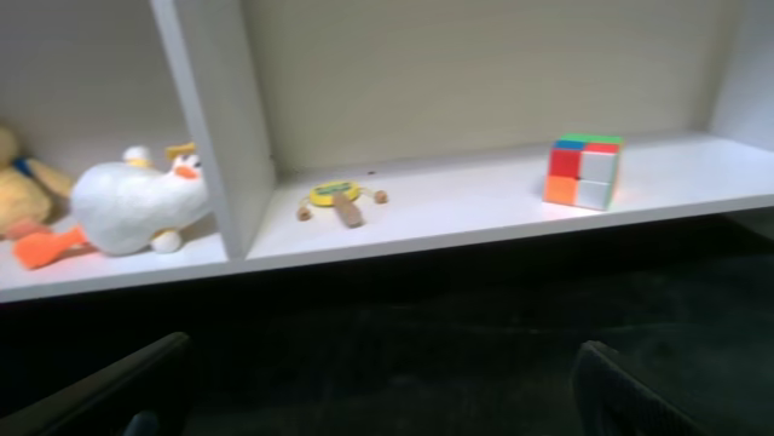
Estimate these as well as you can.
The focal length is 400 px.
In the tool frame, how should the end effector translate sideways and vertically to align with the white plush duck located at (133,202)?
left: 20.1 centimetres, down: 5.9 centimetres

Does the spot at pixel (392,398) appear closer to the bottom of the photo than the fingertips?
yes

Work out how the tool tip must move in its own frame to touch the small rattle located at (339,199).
left: 5.0 centimetres, down: 8.9 centimetres, forward: 27.5 centimetres

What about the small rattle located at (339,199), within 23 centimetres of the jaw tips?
no

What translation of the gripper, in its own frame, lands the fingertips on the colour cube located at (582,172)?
right: 15.7 centimetres, down: 4.4 centimetres, forward: 23.3 centimetres

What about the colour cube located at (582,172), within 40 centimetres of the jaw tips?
yes

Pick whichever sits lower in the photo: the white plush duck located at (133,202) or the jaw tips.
the jaw tips

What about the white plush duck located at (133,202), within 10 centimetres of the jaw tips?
no

